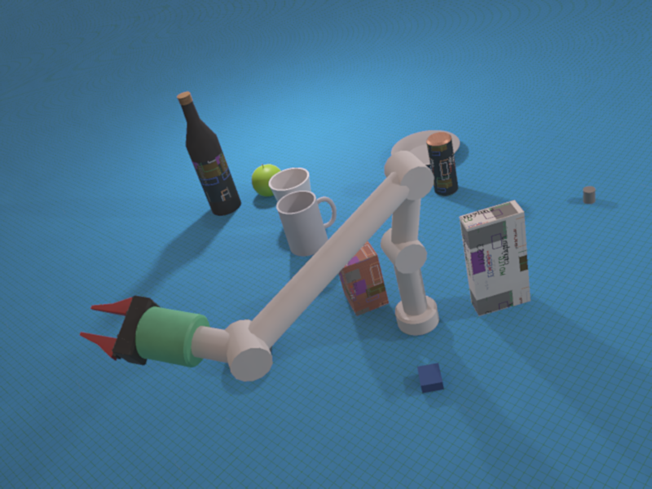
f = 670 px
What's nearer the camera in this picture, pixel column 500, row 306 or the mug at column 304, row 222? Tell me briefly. Pixel column 500, row 306 is closer to the camera.
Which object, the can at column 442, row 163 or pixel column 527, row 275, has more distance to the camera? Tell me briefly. The can at column 442, row 163 is farther.
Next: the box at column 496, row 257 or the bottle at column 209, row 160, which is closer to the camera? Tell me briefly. The box sits closer.
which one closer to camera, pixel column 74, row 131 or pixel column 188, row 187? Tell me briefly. Pixel column 188, row 187, I think.
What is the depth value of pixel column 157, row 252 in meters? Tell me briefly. I'd estimate 1.54 meters.
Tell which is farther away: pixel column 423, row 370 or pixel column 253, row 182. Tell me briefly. Pixel column 253, row 182 is more distant.
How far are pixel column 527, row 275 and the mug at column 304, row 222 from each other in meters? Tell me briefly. They're about 0.46 meters apart.
